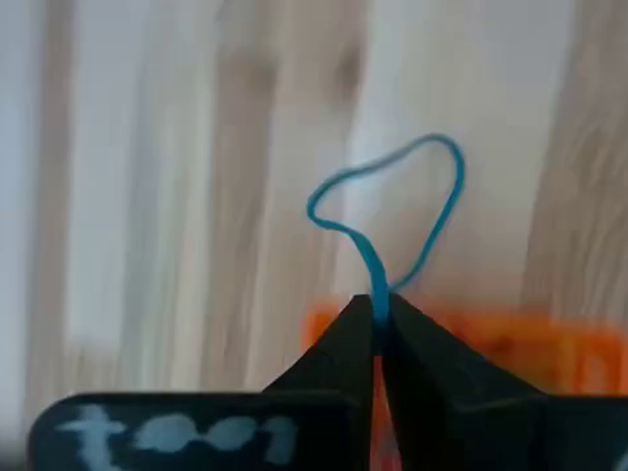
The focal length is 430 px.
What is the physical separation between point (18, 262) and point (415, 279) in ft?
0.84

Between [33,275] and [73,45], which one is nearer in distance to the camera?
[73,45]

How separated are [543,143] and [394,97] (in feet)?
0.23

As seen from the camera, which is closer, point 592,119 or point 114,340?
point 592,119

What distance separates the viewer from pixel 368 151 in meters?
0.20

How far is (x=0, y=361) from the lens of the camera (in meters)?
0.30

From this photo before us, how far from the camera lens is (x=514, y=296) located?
18.9cm

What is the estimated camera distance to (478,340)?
193 millimetres

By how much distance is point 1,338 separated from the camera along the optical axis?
300 mm

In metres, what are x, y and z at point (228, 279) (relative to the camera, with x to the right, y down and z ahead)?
(-0.047, 0.024, 0.238)

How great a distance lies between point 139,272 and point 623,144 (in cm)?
25.6

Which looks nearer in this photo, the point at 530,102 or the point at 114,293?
the point at 530,102

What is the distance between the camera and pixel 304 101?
213 millimetres

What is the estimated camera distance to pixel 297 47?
212 mm

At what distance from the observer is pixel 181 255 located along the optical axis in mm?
246

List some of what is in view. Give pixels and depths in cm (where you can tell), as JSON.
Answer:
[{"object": "blue rubber band", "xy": [391, 211]}, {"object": "orange bin", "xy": [516, 352], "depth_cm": 18.8}]

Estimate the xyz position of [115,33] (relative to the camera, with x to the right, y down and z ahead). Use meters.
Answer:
(-0.111, -0.114, 0.246)

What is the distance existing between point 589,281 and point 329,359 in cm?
16.0
